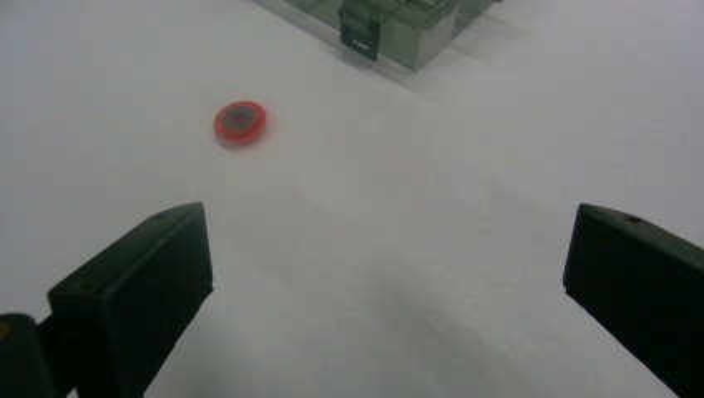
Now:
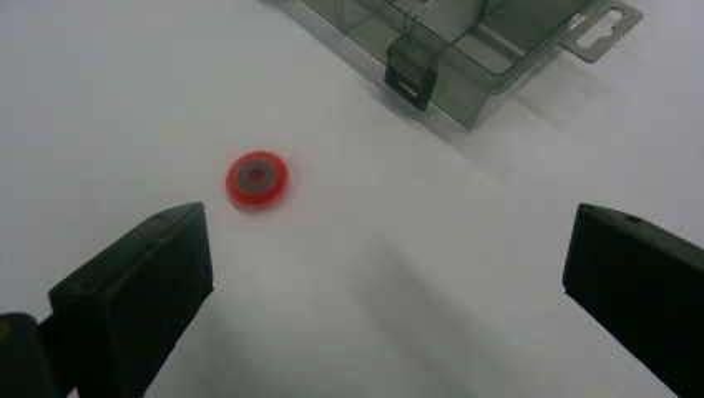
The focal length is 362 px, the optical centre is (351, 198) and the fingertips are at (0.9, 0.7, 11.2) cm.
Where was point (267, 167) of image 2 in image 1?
[247, 112]
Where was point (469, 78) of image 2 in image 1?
[404, 21]
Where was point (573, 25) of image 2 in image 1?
out of view
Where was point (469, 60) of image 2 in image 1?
[401, 4]
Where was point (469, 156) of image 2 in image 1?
[415, 91]
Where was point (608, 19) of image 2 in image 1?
out of view
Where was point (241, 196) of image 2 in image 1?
[226, 134]
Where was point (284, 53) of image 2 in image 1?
[256, 31]
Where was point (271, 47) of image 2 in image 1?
[245, 27]
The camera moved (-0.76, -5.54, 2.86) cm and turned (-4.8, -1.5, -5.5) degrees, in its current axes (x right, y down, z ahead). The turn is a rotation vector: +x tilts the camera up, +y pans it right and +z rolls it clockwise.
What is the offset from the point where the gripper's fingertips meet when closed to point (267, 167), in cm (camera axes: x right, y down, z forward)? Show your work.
In image 1: (247, 112)
Lens distortion: small
With the camera's turn undone = (247, 112) rotated by (4.8, 1.5, 5.5) degrees = (265, 71)
Parallax in y = 71 - 167 = -96 px
Pixels from centre = 71 - 198 = -127 px
Depth = (focal length · move down - pixels from centre · move ahead) / parallax = (362 · (-5.54) - (-127) · 2.86) / (-96) = (-2005.48 - (-363.22)) / (-96) = -1642.26 / (-96) = 17.1 cm
Right of the camera = (x - centre x) · depth / focal length = (267 - 351) · 17.1 / 362 = -4.0 cm
Down from the camera = (y - centre y) · depth / focal length = (167 - 198) · 17.1 / 362 = -1.5 cm
From the fingertips = (right, down, depth) - fingertips = (-4.0, -1.5, 17.1) - (0.9, 0.7, 11.2) = (-4.9, -2.2, 5.9) cm
Between the fingers? no
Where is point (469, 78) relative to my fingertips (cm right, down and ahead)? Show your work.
In image 1: (404, 21)
Lens distortion: small
With the camera's turn undone = (404, 21) rotated by (4.8, 1.5, 5.5) degrees = (435, -12)
Parallax in y = -12 - 78 = -90 px
Pixels from centre = -12 - 198 = -210 px
Depth = (focal length · move down - pixels from centre · move ahead) / parallax = (362 · (-5.54) - (-210) · 2.86) / (-90) = (-2005.48 - (-600.6)) / (-90) = -1404.88 / (-90) = 15.6 cm
Right of the camera = (x - centre x) · depth / focal length = (469 - 351) · 15.6 / 362 = 5.1 cm
Down from the camera = (y - centre y) · depth / focal length = (78 - 198) · 15.6 / 362 = -5.2 cm
From the fingertips = (right, down, depth) - fingertips = (5.1, -5.2, 15.6) - (0.9, 0.7, 11.2) = (4.2, -5.9, 4.4) cm
Between the fingers? no
